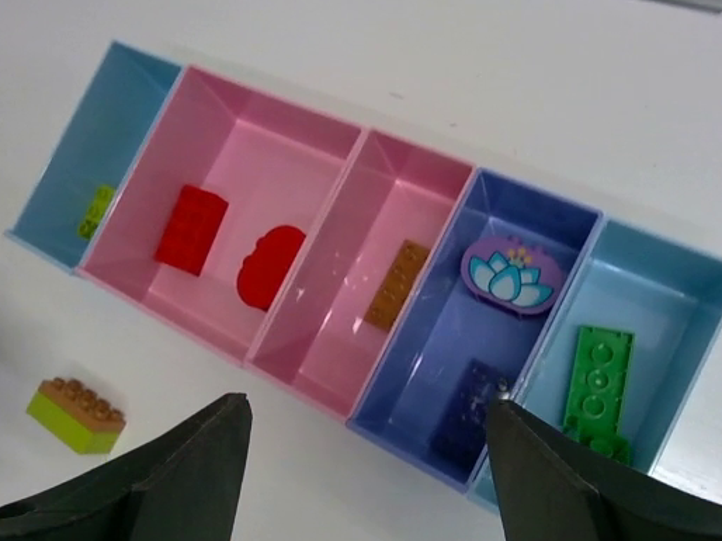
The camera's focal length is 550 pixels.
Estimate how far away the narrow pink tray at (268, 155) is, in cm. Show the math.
Actual span: about 18.7 cm
Edge pixels: (160, 316), (277, 98)
Apparent span = sqrt((277 - 160)^2 + (316 - 98)^2) = 247 px
Depth = focal length * actual span / apparent span = 550 * 18.7 / 247 = 41.6 cm
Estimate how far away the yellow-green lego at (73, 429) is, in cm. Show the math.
Actual span: about 7.0 cm
Edge pixels: (28, 406), (110, 449)
Apparent span = sqrt((110 - 28)^2 + (449 - 406)^2) = 93 px
Depth = focal length * actual span / apparent span = 550 * 7.0 / 93 = 41.4 cm
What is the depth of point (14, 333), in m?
0.47
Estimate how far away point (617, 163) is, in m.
0.37
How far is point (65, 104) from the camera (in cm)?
50.6
